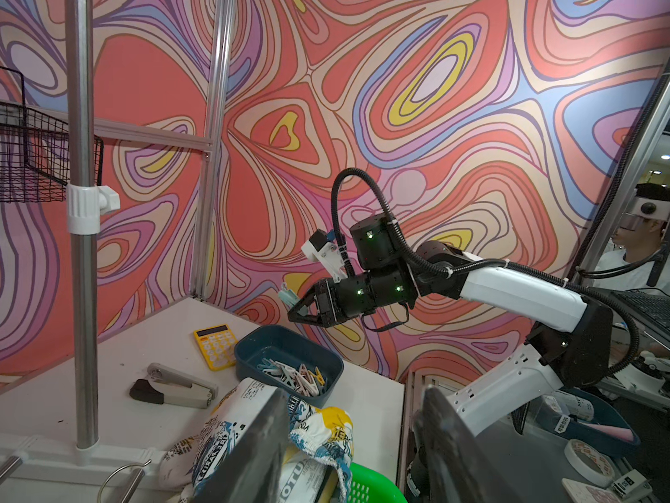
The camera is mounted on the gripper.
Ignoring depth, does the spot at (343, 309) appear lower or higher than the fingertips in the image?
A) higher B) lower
A
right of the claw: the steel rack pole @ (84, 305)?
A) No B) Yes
A
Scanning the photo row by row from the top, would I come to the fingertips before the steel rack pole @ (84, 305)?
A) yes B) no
B
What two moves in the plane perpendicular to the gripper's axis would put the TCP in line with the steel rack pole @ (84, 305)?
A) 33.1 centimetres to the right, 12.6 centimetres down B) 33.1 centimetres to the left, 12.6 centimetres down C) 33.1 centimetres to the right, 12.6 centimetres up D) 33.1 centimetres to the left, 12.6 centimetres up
B
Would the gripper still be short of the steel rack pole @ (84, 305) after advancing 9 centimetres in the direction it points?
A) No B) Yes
B
